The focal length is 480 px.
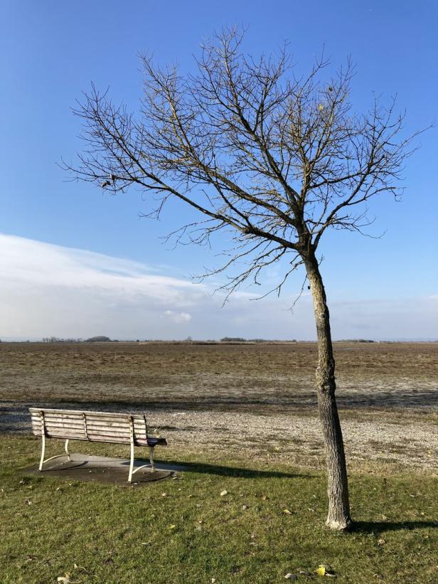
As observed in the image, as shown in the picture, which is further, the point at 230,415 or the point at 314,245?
the point at 230,415

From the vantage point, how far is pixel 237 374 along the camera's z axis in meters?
31.3

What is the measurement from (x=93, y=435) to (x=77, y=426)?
33 cm

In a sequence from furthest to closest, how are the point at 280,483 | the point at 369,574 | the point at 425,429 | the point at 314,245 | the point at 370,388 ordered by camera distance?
the point at 370,388 → the point at 425,429 → the point at 280,483 → the point at 314,245 → the point at 369,574

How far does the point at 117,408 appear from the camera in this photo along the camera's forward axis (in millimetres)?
15414

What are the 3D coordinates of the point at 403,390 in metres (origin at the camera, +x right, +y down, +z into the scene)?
(8.95, 4.79, 23.14)

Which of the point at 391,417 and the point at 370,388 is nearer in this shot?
the point at 391,417

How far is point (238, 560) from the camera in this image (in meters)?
4.39

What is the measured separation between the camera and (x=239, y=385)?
24.7 meters

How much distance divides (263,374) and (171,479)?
24668mm

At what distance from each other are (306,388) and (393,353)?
154 ft

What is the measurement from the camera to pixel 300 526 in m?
5.19

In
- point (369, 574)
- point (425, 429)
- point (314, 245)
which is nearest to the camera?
point (369, 574)

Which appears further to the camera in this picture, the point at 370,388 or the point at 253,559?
the point at 370,388

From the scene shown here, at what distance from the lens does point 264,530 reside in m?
5.13

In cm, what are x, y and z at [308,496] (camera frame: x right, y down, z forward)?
(118, 269, 627)

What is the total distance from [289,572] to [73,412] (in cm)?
457

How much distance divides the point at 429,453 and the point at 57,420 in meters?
7.35

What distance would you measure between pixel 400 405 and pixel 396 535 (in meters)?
14.1

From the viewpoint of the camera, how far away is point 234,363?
141ft

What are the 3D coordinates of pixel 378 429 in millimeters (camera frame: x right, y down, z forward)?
(4233, 3639, 12656)

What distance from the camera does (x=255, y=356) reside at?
2188 inches

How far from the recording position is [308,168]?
5609mm
